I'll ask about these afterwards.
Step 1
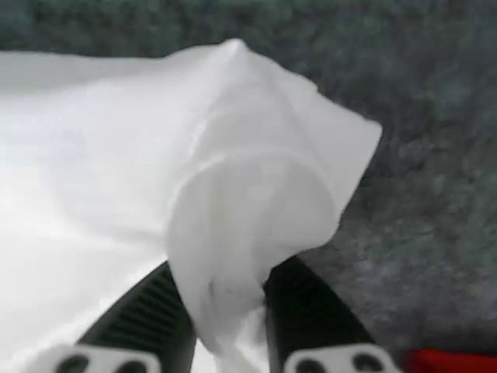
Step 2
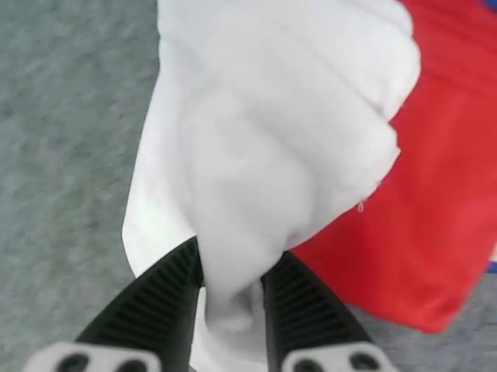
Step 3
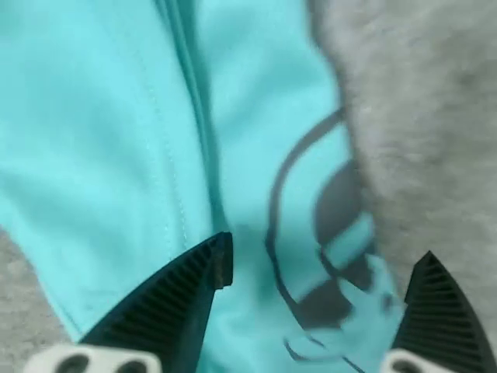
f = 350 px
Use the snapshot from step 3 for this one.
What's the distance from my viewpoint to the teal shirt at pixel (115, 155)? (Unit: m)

0.124

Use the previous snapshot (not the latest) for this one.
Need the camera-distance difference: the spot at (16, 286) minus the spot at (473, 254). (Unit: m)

0.080

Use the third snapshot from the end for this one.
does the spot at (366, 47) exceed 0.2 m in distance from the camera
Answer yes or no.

No.

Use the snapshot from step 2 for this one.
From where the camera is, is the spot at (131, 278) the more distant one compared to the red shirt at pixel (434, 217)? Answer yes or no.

Yes.

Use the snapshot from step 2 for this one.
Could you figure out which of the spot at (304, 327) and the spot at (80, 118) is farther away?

spot at (80, 118)

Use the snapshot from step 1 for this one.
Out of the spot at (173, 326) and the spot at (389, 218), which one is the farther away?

spot at (389, 218)

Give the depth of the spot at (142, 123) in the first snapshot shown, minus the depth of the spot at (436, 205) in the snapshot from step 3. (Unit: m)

-0.038

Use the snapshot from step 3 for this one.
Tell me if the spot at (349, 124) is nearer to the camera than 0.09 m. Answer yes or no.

No.

